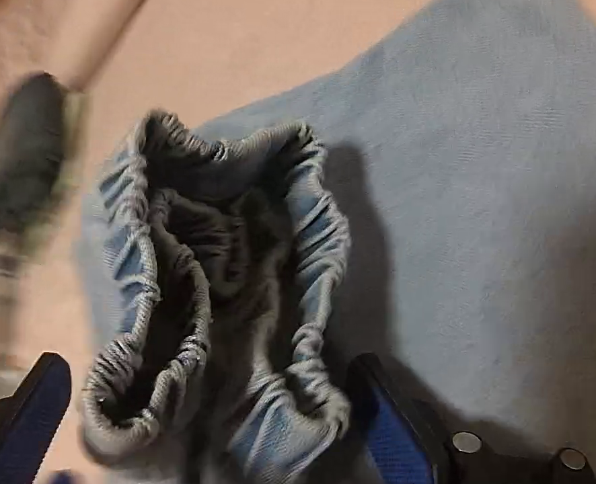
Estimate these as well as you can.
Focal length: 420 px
Give me the direct distance from the spot at (483, 271) to the spot at (137, 360).
(a) 16.2 inches
(b) 7.7 inches
(c) 34.3 inches
(d) 3.6 inches
=> d
I need to know which of the spot at (373, 214) and the spot at (200, 237) is farther from the camera.
(a) the spot at (200, 237)
(b) the spot at (373, 214)
=> b
From this vantage point, how far off is the spot at (533, 352)?
(a) 2.0 inches
(b) 3.6 inches
(c) 1.1 inches
=> b
Taking depth into account, what's the distance between the spot at (200, 237) and the spot at (51, 265)?
(a) 8.2 inches
(b) 18.0 inches
(c) 3.7 inches
=> b
What depth would a depth sensor at the camera report for the spot at (51, 265)?
(a) 18.5 inches
(b) 12.9 inches
=> a
How far does the camera sit from the spot at (483, 271)?
(a) 7.8 inches
(b) 4.3 inches
=> b
Estimate how far the spot at (369, 265) lies from the spot at (373, 214) in the physical scene. Answer in inches.
=> 0.7 inches.
Seen from the camera, which is farther off, the spot at (369, 265) or the spot at (137, 360)?
(a) the spot at (369, 265)
(b) the spot at (137, 360)
=> a
